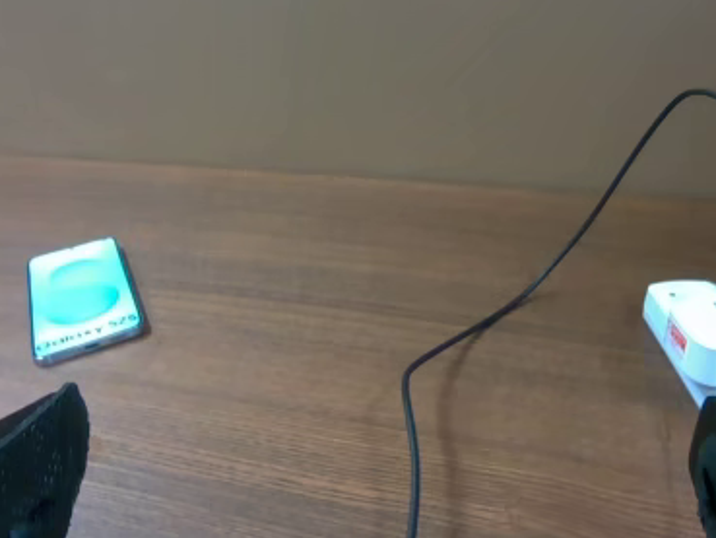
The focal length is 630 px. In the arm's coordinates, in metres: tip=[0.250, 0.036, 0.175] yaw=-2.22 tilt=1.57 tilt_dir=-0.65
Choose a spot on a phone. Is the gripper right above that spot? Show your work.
Phone: pixel (88, 315)
Where the gripper would land: below the picture
Offset right in the picture ≈ -0.213 m
Offset up in the picture ≈ 0.280 m
Picture right, in the arm's axes = (cos(yaw), sin(yaw)) = (cos(-2.22), sin(-2.22)) = (-0.605, -0.797)
Picture up, in the arm's axes = (-sin(yaw), cos(yaw)) = (0.797, -0.605)
Move = offset right * picture right + offset up * picture up = -0.213 * (-0.605, -0.797) + 0.280 * (0.797, -0.605) = (0.352, 0.000) m
Target = tip + move = (0.250, 0.036) + (0.352, 0.000) = (0.602, 0.036) m
Distance to move = sqrt(0.352^2 + 0.000^2) = 0.352 m
Lined up (within 0.02 m)? 0.352 >= 0.02, so no
